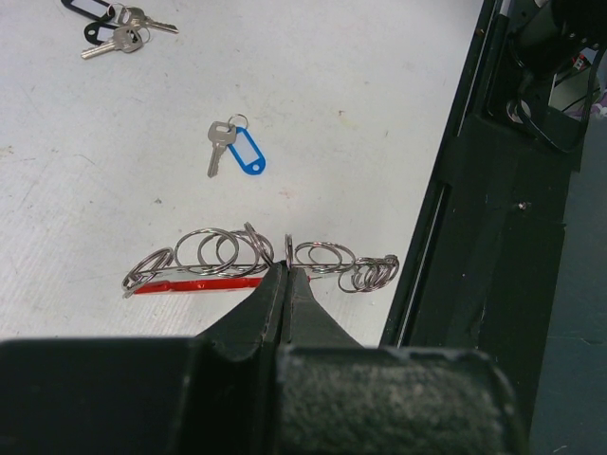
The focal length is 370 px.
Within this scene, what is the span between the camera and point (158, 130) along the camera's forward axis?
1.067 ft

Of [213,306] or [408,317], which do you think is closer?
[213,306]

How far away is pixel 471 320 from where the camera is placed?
0.342 metres

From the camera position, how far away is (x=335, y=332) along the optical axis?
0.083 m

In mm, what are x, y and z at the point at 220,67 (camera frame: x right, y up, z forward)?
(-76, 154, 349)

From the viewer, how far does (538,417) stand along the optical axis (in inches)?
13.13

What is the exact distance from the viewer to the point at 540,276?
1.199 feet

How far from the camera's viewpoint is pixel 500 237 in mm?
366

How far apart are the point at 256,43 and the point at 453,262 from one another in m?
0.284

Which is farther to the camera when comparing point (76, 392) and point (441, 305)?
point (441, 305)

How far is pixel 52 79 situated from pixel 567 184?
1.683 feet

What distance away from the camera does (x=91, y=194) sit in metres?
0.303

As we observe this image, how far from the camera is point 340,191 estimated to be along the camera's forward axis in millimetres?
345

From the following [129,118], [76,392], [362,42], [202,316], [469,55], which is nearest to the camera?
[76,392]

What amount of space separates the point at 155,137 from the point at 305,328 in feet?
0.950

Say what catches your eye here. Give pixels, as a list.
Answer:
- keyring (219, 271)

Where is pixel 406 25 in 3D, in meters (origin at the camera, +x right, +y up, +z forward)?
(0.114, 0.225, 0.402)

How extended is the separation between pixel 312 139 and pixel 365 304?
15.9 cm
